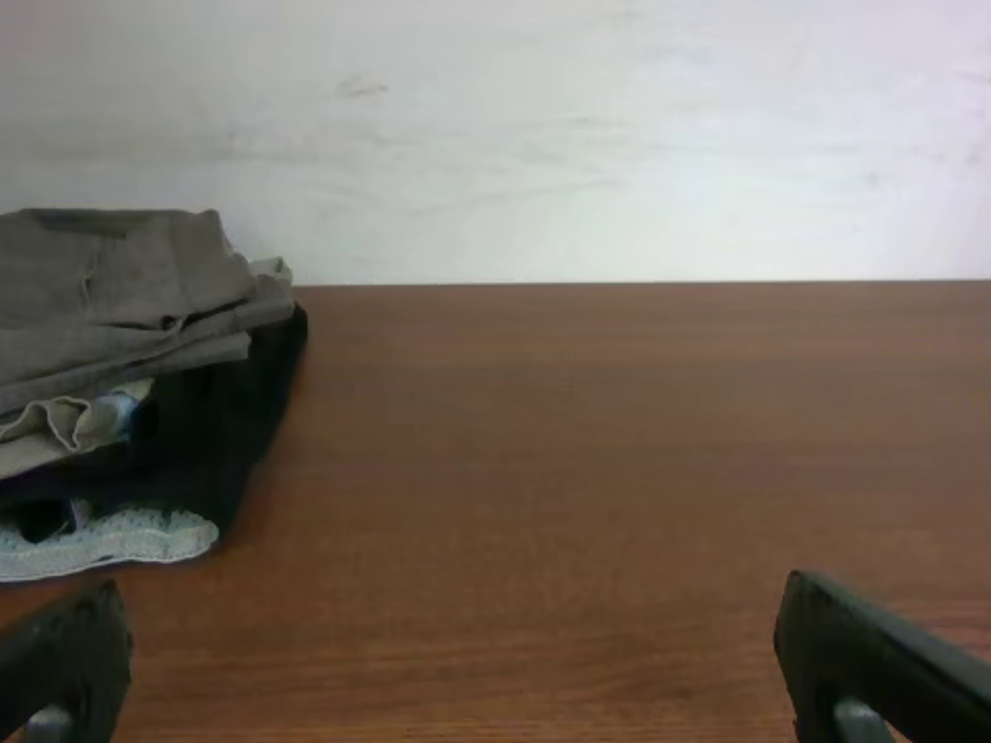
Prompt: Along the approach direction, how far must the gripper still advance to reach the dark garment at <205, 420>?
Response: Estimated 24.5 centimeters.

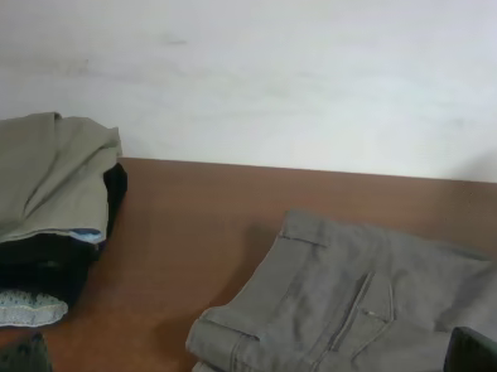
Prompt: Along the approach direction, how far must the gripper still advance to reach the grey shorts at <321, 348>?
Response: Estimated 17.6 centimeters.

